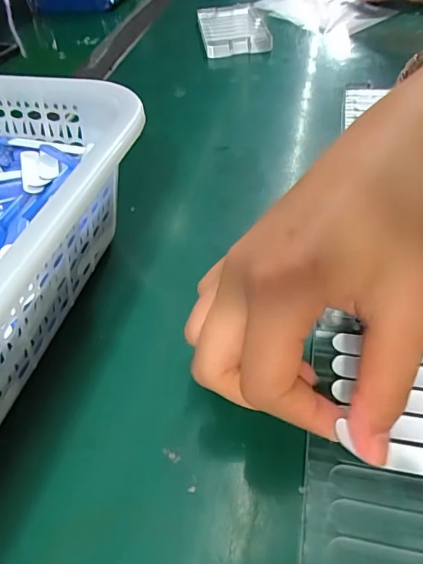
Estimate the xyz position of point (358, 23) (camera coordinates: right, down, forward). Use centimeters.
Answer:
(16.0, -28.2, 49.6)

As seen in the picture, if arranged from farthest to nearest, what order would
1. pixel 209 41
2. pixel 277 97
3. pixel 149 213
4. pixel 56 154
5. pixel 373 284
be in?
pixel 209 41
pixel 277 97
pixel 149 213
pixel 56 154
pixel 373 284

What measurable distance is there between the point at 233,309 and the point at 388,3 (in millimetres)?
511

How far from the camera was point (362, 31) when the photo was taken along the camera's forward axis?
0.483 m

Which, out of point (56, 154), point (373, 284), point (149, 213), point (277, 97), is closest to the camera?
point (373, 284)

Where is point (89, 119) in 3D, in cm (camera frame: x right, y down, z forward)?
(-6.9, -9.3, 25.7)

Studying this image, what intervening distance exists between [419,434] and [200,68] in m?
0.397

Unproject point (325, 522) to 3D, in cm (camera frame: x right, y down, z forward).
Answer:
(3.9, 8.3, 16.4)

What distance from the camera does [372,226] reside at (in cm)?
15.1

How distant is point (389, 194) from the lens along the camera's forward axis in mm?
156

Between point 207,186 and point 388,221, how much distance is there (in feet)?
0.616

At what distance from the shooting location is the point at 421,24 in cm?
48.4

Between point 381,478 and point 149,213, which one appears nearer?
point 381,478

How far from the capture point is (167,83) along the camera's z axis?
0.416m

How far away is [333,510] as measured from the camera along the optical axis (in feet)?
0.546

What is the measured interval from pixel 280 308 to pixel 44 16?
672 mm

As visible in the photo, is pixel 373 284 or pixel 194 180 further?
pixel 194 180

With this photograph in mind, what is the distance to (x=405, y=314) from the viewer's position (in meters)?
0.156

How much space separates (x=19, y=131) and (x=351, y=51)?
33.7 centimetres

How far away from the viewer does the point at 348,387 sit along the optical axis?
19.8 cm

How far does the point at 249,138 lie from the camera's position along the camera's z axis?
0.358 meters

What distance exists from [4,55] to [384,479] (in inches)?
22.00

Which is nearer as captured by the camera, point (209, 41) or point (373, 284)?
point (373, 284)
